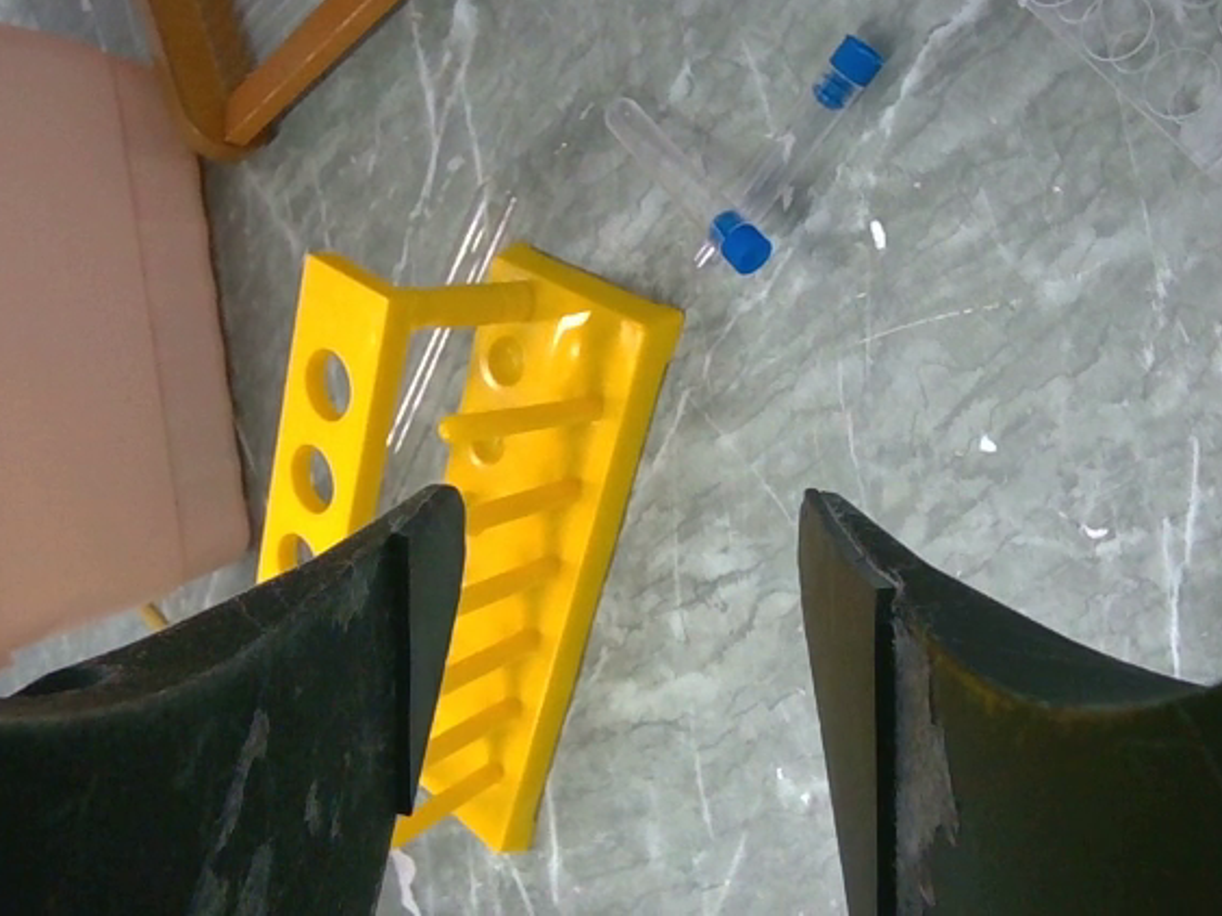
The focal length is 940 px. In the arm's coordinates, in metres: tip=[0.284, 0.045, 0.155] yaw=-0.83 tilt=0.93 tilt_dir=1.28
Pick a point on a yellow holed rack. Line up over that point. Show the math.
Yellow holed rack: pixel (567, 417)
Going straight down, the gripper lands at: (939, 409)
Gap right in the picture ≈ -0.114 m
Gap up in the picture ≈ -0.008 m
Picture right, in the arm's axes = (cos(yaw), sin(yaw)) = (cos(-0.83), sin(-0.83)) = (0.675, -0.738)
Picture up, in the arm's axes = (-sin(yaw), cos(yaw)) = (0.738, 0.675)
Move = gap right × picture right + gap up × picture up = -0.114 × (0.675, -0.738) + (-0.008) × (0.738, 0.675) = (-0.083, 0.079) m
Target = tip + move = (0.284, 0.045) + (-0.083, 0.079) = (0.201, 0.124) m
Length of the move = √((-0.083)² + 0.079²) = 0.115 m
Lined up before the move (within 0.02 m)? 0.115 ≥ 0.02, so no
